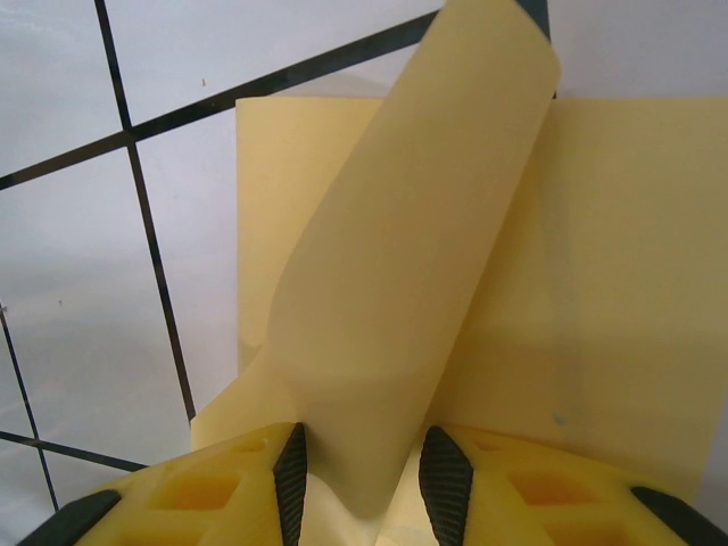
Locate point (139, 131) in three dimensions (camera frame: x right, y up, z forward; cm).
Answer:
(-5.7, 3.7, 11.3)

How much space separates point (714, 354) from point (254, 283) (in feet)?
0.29

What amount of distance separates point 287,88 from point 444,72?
0.118 ft

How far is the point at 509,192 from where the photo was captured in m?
0.07

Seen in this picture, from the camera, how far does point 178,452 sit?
134 millimetres

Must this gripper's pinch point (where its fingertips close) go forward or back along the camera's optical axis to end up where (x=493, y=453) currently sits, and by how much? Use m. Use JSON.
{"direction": "back", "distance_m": 0.020}

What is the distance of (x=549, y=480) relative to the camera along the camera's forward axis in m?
0.07

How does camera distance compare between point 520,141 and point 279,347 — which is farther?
point 279,347

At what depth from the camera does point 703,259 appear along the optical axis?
6.3cm

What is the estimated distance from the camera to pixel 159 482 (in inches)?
2.57

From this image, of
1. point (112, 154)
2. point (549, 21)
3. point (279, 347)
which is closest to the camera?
point (549, 21)

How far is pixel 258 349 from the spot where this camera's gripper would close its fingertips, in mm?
35

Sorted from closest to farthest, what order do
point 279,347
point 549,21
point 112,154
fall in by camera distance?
point 549,21, point 279,347, point 112,154

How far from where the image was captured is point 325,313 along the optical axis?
86mm

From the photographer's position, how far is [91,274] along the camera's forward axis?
0.14 meters

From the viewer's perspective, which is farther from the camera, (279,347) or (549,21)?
(279,347)

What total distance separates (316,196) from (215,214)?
0.03 meters

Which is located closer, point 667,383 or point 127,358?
point 667,383

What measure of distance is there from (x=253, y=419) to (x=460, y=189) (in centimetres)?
7.1

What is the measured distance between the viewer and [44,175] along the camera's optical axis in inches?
5.43

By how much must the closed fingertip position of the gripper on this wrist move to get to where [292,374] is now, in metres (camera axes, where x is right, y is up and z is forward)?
(-0.017, 0.014, 0.000)

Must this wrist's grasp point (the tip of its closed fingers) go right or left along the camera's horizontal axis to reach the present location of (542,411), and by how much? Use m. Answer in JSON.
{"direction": "right", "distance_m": 0.029}

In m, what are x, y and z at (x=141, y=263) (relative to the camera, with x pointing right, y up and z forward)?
(-0.061, 0.004, 0.123)

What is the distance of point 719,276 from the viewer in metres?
0.06

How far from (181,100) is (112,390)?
0.10 metres

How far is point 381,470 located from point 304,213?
5.4 cm

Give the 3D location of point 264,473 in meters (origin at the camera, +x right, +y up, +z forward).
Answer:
(-0.015, -0.030, 0.068)
